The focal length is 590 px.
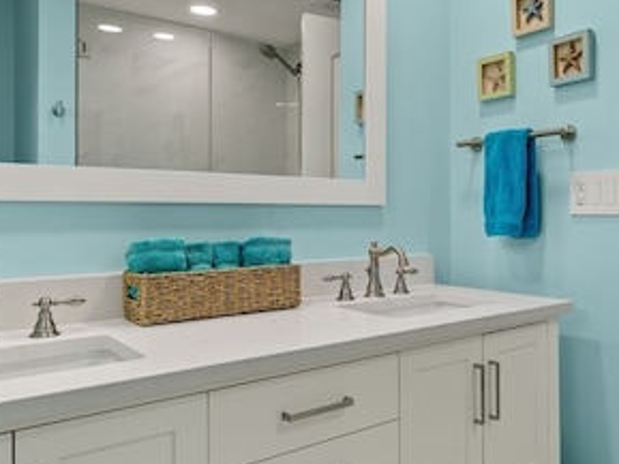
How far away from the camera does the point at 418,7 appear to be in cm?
203

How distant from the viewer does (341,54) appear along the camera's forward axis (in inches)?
74.1

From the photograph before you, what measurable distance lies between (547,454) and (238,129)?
48.5 inches

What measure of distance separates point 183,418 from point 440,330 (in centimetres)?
57

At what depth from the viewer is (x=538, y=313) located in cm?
148

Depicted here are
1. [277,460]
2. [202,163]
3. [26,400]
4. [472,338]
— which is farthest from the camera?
[202,163]

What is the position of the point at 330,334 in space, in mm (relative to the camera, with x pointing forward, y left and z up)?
(1229, -54, -209)

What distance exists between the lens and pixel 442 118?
6.88ft

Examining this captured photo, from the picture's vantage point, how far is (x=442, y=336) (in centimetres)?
131

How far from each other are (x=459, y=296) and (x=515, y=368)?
384mm

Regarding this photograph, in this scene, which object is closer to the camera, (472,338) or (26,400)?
(26,400)

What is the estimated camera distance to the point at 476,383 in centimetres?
138

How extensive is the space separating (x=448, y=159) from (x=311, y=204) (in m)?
0.61

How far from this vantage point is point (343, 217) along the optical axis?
6.23 ft

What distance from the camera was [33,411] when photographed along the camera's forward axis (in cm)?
90

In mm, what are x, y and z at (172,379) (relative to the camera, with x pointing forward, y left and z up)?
(994, 204, -231)

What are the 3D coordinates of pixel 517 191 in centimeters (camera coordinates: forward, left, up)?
(175, -65, 13)

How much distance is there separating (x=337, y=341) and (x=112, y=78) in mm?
887

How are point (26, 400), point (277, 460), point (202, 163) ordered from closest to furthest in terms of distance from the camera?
1. point (26, 400)
2. point (277, 460)
3. point (202, 163)

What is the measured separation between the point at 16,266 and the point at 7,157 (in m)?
0.24

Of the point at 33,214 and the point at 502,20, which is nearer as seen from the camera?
the point at 33,214

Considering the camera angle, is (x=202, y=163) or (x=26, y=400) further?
(x=202, y=163)

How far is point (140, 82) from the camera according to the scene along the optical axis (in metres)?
1.59
